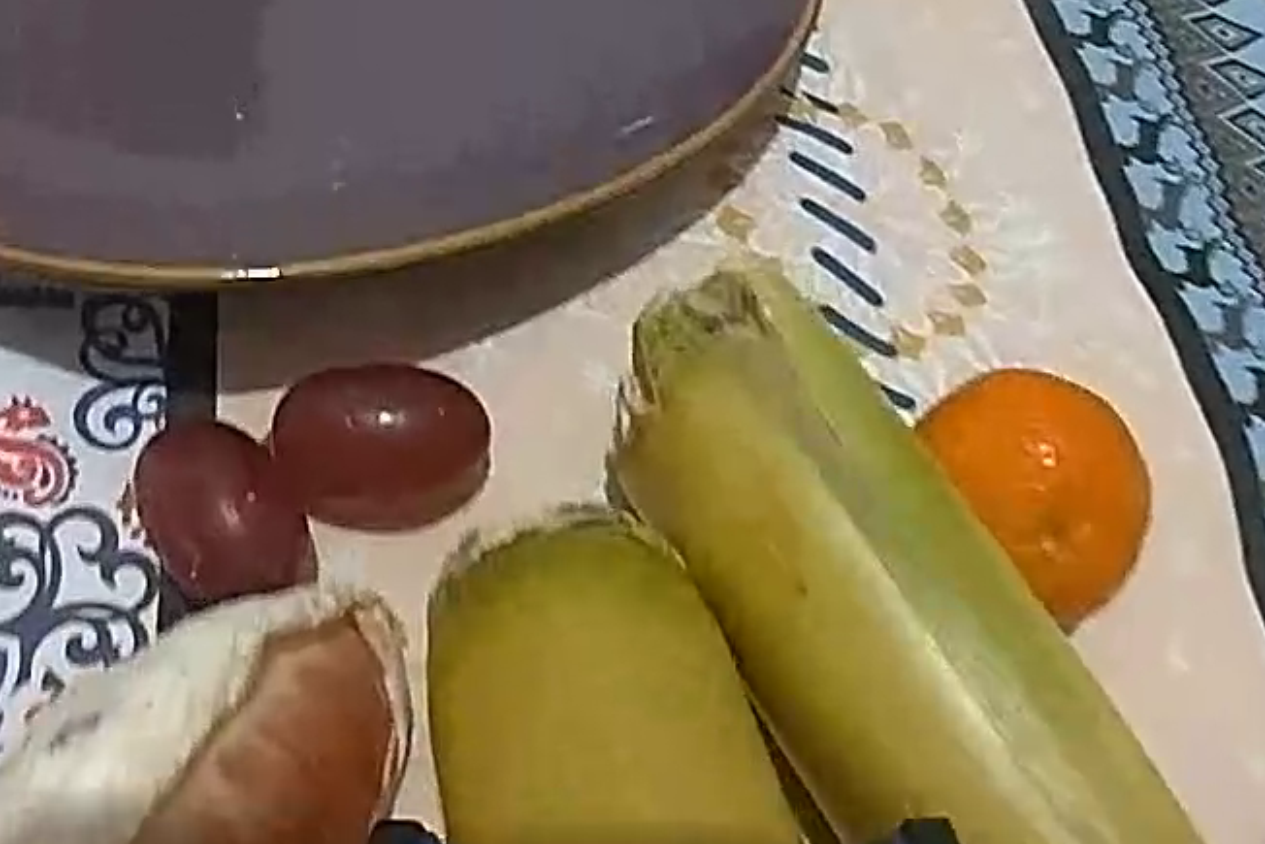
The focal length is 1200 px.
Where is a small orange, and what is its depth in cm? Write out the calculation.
Location: (1042, 458)
Opposite edges: (982, 376), (1128, 572)
Span in pixels = √((1128 - 982)² + (572 - 376)²) = 244 px
Physical span ≈ 3.4 cm
Depth = focal length × physical span / span in pixels = 1200 × 3.4 / 244 = 16.7 cm
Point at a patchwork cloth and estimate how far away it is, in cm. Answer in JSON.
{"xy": [1064, 134], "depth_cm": 22.0}
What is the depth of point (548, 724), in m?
0.115
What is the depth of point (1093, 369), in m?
0.196
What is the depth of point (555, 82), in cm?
18.1
